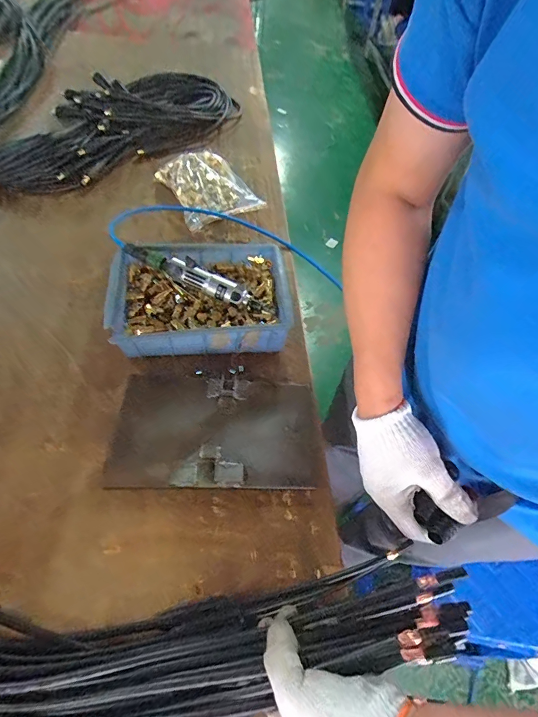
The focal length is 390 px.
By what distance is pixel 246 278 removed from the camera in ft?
2.433

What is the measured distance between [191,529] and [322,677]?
26.0 centimetres

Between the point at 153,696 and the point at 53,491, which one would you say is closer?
the point at 153,696

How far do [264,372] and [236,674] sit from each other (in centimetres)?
41.3

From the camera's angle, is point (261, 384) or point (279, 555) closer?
point (279, 555)

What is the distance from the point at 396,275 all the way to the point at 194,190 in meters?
0.645

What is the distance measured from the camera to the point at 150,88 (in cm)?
108.1

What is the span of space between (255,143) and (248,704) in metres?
1.191

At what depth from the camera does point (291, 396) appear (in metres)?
0.637

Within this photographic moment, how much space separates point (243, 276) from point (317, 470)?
0.384 meters

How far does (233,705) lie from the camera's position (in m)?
0.335

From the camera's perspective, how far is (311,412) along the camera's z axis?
2.064ft

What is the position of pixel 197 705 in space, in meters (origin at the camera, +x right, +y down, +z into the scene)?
(-0.063, 0.307, 0.341)

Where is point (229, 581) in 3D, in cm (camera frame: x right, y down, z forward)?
(-5.1, 28.6, 49.5)

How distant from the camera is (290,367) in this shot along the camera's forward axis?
2.214 feet

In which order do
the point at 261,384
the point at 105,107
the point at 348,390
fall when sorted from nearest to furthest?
the point at 261,384, the point at 348,390, the point at 105,107

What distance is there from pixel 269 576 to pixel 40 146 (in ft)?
3.178

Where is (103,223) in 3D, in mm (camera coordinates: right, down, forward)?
(-413, -339, 966)

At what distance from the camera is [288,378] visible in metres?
0.660

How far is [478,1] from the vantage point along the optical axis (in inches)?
8.59

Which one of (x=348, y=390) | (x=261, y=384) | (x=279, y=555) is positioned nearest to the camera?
(x=279, y=555)

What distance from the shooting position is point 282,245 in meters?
0.864

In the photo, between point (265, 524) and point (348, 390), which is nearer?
point (265, 524)
